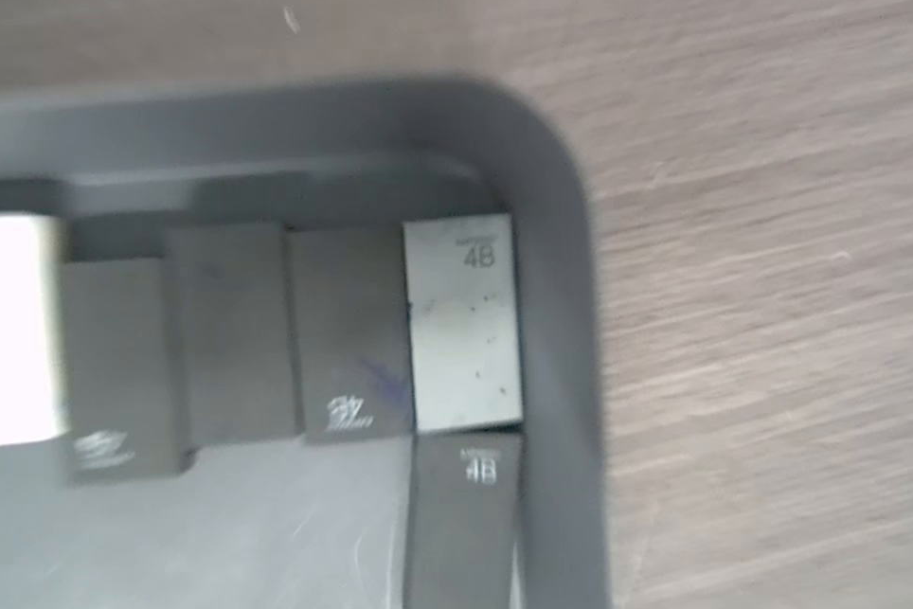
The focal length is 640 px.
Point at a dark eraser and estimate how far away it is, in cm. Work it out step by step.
Pixel: (457, 534)
Edges: (407, 527), (518, 532)
Span in the image = √((518 − 407)² + (532 − 527)²) = 111 px
True span ≈ 2.7 cm
Distance from the camera = focal length × true span / span in the image = 640 × 2.7 / 111 = 15.6 cm
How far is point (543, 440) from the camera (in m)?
0.148
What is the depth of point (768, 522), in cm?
17.0
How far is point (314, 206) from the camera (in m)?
0.151
